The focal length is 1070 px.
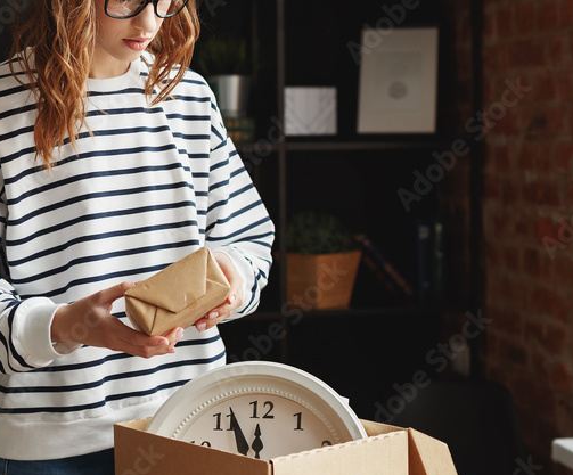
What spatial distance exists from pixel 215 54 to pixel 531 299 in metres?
1.09

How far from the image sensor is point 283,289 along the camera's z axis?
2989 mm

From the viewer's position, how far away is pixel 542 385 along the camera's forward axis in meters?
2.68

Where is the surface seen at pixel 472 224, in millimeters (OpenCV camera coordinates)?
(531, -36, 3038)

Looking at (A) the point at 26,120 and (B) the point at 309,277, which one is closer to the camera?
(A) the point at 26,120

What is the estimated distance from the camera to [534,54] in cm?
269

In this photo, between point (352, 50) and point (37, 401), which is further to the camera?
point (352, 50)

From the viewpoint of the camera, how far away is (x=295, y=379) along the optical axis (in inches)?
50.7

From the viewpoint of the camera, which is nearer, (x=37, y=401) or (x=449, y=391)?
(x=37, y=401)

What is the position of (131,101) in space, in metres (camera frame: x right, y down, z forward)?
(-0.23, -0.20, 1.62)

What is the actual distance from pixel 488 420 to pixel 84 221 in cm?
131

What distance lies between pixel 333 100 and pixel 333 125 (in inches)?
2.8

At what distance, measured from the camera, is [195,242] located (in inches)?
64.4

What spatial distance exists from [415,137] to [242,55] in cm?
57

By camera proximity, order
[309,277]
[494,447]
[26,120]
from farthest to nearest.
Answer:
[309,277], [494,447], [26,120]

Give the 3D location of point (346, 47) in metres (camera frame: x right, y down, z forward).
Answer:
(0.19, -0.58, 3.28)

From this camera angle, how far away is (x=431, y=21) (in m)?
3.31

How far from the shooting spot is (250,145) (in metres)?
2.96

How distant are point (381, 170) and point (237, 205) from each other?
1.66m

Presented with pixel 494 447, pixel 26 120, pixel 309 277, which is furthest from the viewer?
pixel 309 277

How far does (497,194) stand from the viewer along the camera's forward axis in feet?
9.68

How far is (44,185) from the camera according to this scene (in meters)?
1.55

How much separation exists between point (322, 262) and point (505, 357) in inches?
22.8
